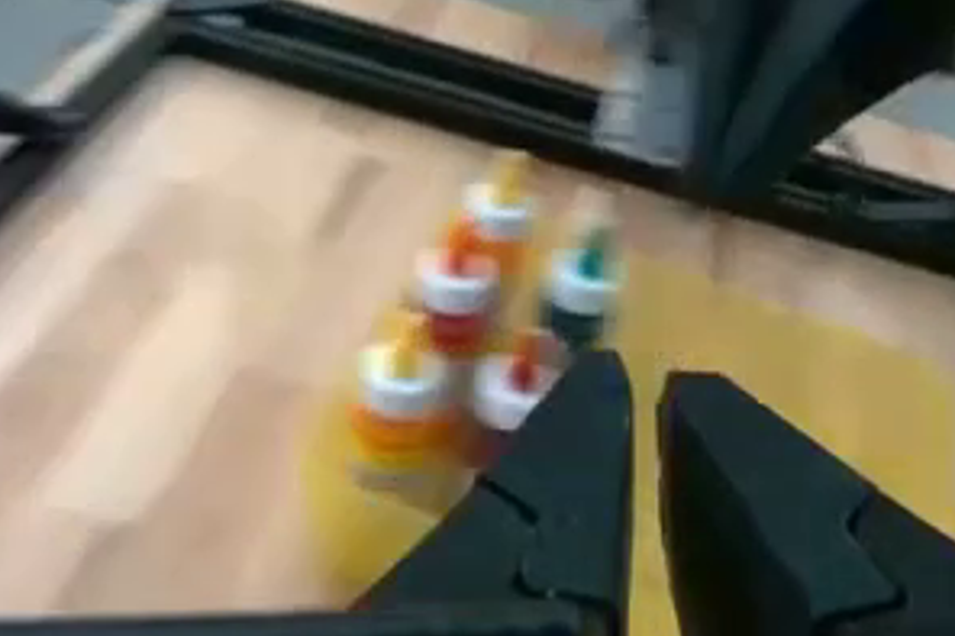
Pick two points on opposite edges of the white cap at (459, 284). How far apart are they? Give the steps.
Real size ≈ 3.1 cm
Edges: (418, 279), (495, 289)
Apparent size = √((495 - 418)² + (289 - 279)²) = 78 px
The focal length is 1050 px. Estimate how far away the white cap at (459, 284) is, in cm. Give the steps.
Distance from the camera = focal length × real size / apparent size = 1050 × 3.1 / 78 = 41.7 cm
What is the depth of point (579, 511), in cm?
7.1
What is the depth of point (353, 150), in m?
0.63
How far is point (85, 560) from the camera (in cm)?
39.5
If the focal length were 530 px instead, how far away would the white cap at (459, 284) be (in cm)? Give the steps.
Distance from the camera = focal length × real size / apparent size = 530 × 3.1 / 78 = 21.1 cm
